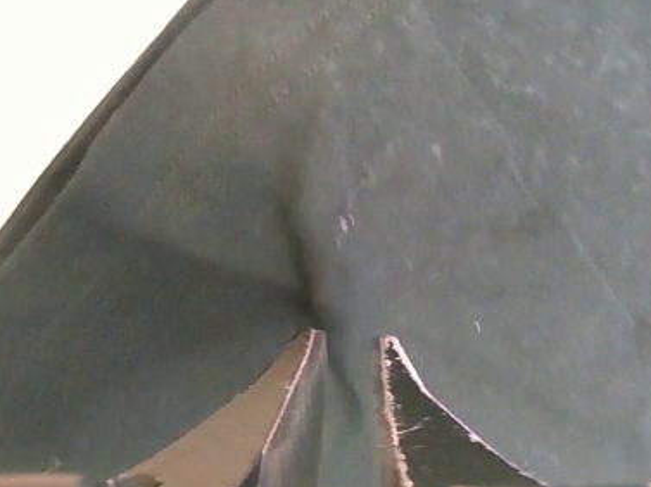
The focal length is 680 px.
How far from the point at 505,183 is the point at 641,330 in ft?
0.27

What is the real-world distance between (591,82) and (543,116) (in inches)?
0.68

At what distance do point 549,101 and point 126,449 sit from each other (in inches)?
5.32

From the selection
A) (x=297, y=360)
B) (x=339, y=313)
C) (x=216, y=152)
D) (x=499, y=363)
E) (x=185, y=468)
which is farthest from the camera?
(x=499, y=363)

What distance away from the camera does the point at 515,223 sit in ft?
0.59

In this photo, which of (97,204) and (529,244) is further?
(529,244)

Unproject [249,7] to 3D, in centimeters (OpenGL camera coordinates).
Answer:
(-1.5, 4.8, -13.7)

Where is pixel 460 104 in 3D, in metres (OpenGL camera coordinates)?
(0.033, 0.034, -0.161)

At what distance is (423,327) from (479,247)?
26 mm

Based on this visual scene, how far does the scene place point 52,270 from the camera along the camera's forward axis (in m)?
0.14

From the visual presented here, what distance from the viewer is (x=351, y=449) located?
0.18 meters

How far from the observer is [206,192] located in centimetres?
14.7

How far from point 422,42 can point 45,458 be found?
0.411 ft

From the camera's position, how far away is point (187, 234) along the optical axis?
0.15 meters

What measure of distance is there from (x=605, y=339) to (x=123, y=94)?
0.525 ft

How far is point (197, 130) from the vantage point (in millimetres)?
142

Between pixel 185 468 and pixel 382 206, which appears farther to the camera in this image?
pixel 382 206

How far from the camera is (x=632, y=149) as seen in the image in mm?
186

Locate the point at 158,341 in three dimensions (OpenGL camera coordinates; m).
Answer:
(-0.038, -0.022, -0.156)

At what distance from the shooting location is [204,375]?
6.39 inches

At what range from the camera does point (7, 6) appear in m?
0.12

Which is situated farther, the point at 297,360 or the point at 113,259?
the point at 113,259

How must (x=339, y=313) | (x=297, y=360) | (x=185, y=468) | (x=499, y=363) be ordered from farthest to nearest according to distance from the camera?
(x=499, y=363), (x=339, y=313), (x=297, y=360), (x=185, y=468)
